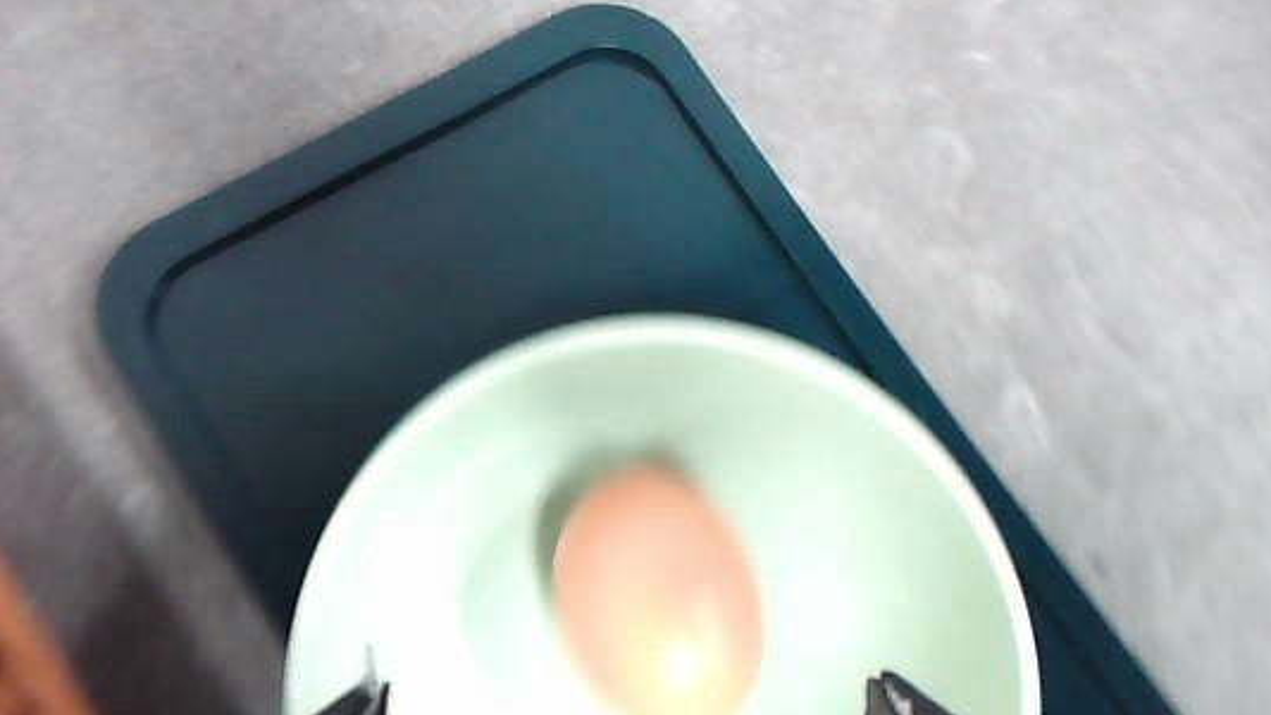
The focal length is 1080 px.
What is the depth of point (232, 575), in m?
0.25
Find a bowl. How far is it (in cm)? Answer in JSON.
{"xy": [966, 570], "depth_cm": 21.9}
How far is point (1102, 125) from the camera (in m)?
0.30
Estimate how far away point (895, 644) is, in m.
0.24
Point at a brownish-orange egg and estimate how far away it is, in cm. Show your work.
Location: (656, 601)
Edges: (568, 649), (745, 560)
Size in pixels = √((745 - 568)² + (649 - 560)²) = 198 px
Actual size ≈ 4.5 cm
Depth = focal length · actual size / size in pixels = 1080 · 4.5 / 198 = 24.5 cm
